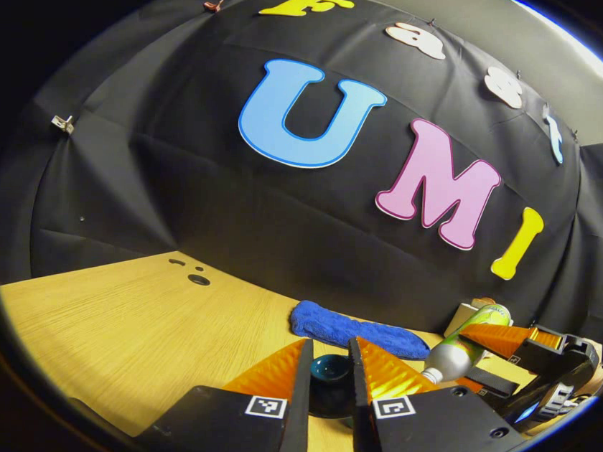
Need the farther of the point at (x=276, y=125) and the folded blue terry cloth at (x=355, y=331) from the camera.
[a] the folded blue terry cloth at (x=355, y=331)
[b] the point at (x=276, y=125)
[b]
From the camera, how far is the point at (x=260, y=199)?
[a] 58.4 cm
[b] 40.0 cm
[a]
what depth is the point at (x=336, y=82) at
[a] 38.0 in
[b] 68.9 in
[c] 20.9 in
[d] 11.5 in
[c]
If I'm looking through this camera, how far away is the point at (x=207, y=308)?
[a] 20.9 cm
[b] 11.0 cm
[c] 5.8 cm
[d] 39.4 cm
[d]
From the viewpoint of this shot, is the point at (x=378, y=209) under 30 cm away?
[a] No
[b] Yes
[a]
